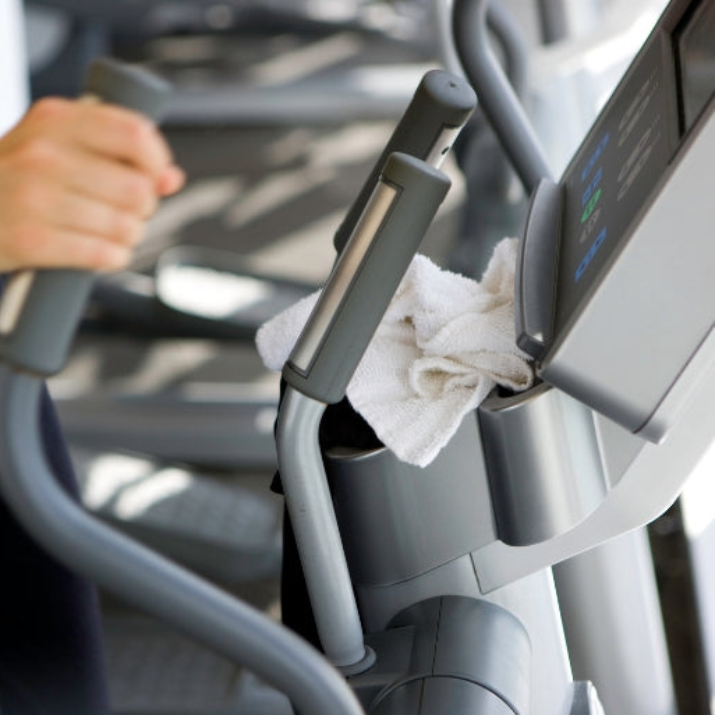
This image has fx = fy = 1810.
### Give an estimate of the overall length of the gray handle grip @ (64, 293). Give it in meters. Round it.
0.20 meters

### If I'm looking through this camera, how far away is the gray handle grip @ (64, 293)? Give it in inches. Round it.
45 inches

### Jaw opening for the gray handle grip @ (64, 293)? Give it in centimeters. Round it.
4 centimeters

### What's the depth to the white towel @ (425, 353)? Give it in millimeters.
1526 millimeters

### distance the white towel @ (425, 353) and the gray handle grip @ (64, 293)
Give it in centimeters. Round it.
47 centimeters

